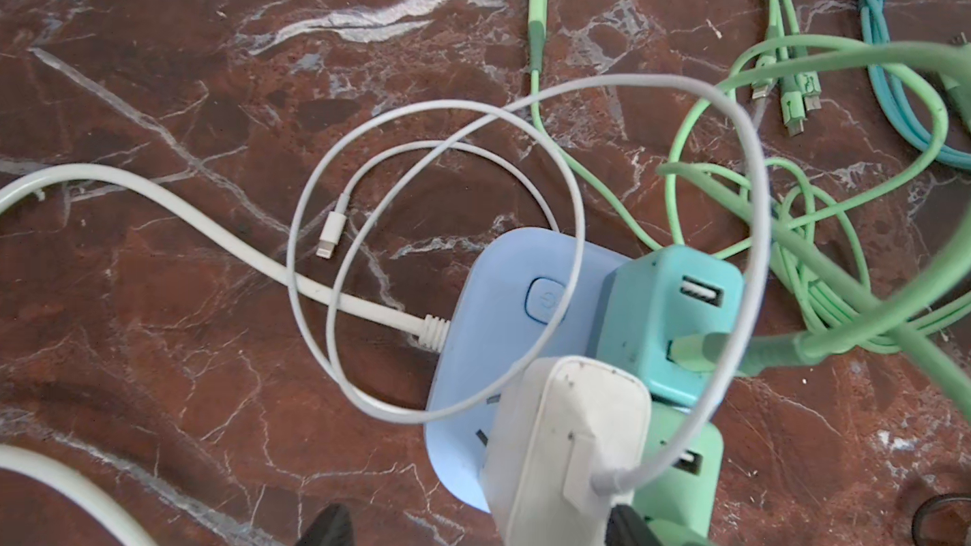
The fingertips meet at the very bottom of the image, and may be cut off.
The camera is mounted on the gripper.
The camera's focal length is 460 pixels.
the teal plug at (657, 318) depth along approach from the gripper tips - 4.5 cm
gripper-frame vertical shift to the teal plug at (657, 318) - 2.1 cm up
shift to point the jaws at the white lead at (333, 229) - 5.9 cm to the left; 1.6 cm up
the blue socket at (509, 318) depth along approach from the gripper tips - 7.9 cm
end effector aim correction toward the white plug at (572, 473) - 2.1 cm to the right; 0.5 cm up
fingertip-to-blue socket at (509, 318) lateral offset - 1.2 cm to the right
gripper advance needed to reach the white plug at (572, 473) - 1.0 cm
